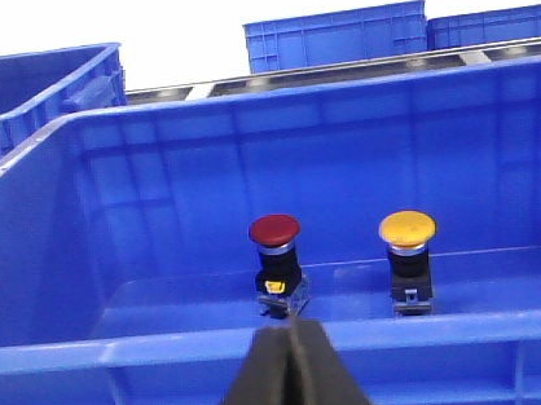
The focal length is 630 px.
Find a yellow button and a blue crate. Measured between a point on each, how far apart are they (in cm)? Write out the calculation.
Yellow button: pixel (408, 228), depth ≈ 43.6 cm
Blue crate: pixel (386, 30), depth ≈ 142.9 cm
Offset across the image ≈ 42.3 cm
Depth offset = 142.9 - 43.6 = 99.3 cm
Total distance = sqrt(offset across the image^2 + depth offset^2) = sqrt(42.3^2 + 99.3^2) = 107.9 cm
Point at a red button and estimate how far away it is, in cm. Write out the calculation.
Pixel: (273, 230)
Opposite edges: (250, 230), (299, 230)
Apparent size = 299 - 250 = 49 px
True size ≈ 3.7 cm
Depth = focal length * true size / apparent size = 630 * 3.7 / 49 = 47.6 cm
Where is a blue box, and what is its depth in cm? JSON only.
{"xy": [20, 370], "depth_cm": 21.8}
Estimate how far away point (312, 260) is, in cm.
54.3
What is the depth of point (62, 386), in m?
0.22
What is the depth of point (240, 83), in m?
1.15
